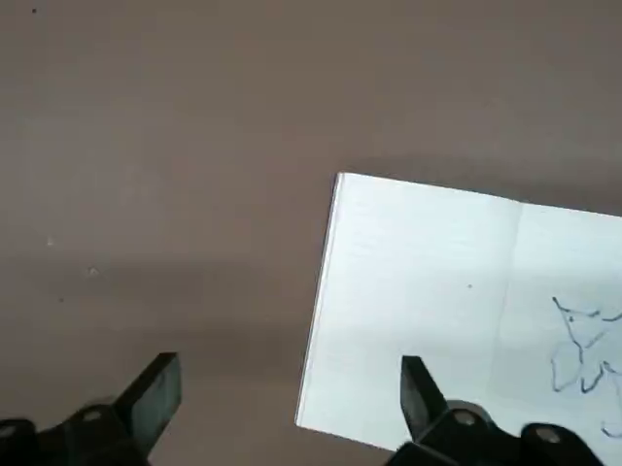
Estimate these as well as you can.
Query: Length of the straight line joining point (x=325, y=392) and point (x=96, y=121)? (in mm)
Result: 298 millimetres
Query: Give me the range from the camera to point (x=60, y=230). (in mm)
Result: 323 millimetres
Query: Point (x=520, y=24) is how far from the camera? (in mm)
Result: 292 millimetres
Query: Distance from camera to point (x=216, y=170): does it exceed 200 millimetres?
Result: Yes
